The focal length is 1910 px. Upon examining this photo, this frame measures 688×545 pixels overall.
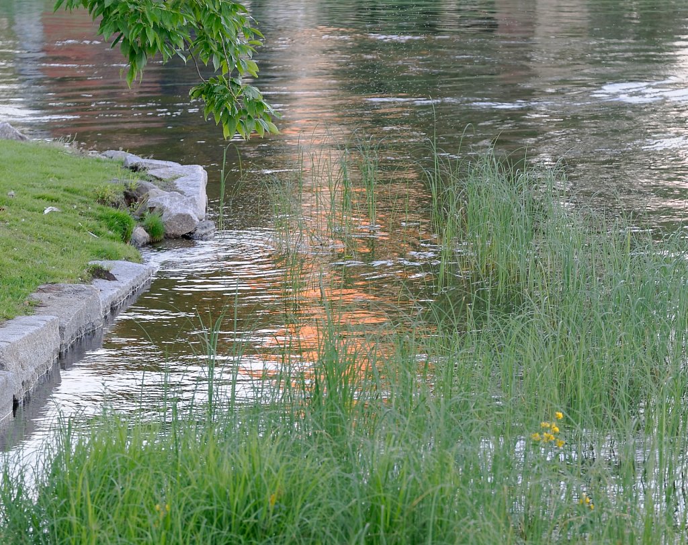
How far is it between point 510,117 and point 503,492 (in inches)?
1053

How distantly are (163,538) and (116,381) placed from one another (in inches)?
257

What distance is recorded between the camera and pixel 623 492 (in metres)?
8.70

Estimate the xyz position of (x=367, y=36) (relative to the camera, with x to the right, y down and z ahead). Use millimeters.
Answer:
(748, -7400, 60000)

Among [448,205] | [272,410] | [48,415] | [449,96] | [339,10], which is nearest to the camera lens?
[272,410]

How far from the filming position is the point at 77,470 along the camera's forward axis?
27.5 ft

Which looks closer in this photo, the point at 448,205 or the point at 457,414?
the point at 457,414

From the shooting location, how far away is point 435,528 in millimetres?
7645

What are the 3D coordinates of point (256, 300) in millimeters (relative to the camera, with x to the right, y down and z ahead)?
(-786, 255, 17281)

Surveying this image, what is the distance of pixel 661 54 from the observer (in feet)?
157

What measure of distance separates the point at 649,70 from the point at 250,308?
27.7 metres

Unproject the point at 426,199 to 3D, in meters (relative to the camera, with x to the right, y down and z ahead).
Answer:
(1.04, -0.93, 24.16)

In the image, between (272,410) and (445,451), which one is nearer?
(445,451)

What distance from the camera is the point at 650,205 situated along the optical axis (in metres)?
22.6

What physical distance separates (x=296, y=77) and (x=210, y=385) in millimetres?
35680

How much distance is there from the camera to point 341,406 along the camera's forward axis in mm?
9789

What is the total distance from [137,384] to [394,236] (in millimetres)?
8014

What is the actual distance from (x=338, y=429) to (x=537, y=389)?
2066 millimetres

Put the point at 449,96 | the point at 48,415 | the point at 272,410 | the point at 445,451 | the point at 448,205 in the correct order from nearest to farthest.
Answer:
the point at 445,451 < the point at 272,410 < the point at 48,415 < the point at 448,205 < the point at 449,96

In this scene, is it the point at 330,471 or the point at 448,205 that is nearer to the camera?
the point at 330,471

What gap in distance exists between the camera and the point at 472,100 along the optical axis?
1480 inches

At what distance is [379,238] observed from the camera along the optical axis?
2091 centimetres

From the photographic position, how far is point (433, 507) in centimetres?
748
